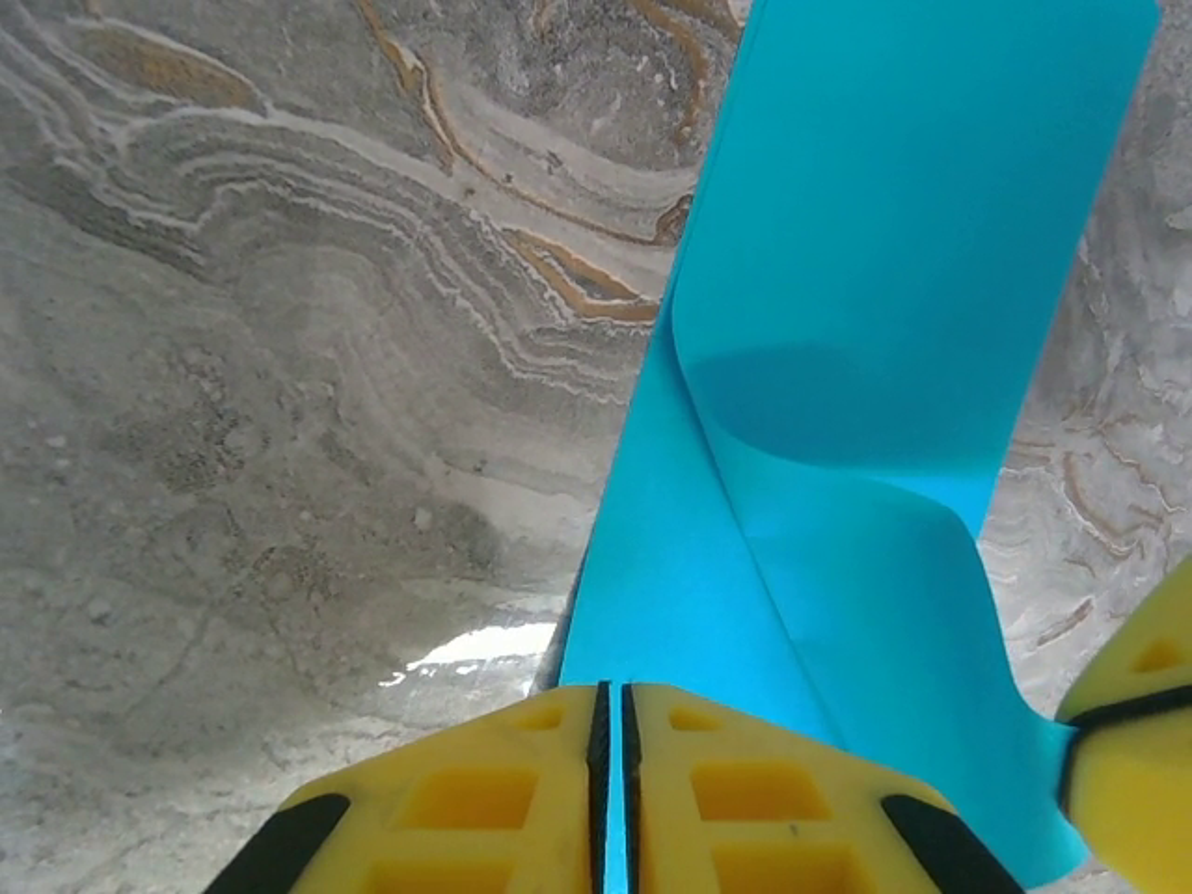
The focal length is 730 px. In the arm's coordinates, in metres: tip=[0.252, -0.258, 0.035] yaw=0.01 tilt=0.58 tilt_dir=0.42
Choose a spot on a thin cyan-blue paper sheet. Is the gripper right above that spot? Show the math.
Thin cyan-blue paper sheet: at (907, 157)
Spot straight below the gripper: (540, 648)
Gap right in the picture ≈ 0.071 m
Gap up in the picture ≈ 0.076 m
Picture right, in the arm's axes = (cos(yaw), sin(yaw)) = (cos(0.01), sin(0.01)) = (1.000, 0.010)
Picture up, in the arm's axes = (-sin(yaw), cos(yaw)) = (-0.010, 1.000)
Move = gap right × picture right + gap up × picture up = 0.071 × (1.000, 0.010) + 0.076 × (-0.010, 1.000) = (0.070, 0.077) m
New position = tip + move = (0.252, -0.258) + (0.070, 0.077) = (0.322, -0.181) m
Distance to move = √(0.070² + 0.077²) = 0.104 m
Lined up (within 0.02 m)? 0.104 ≥ 0.02, so no
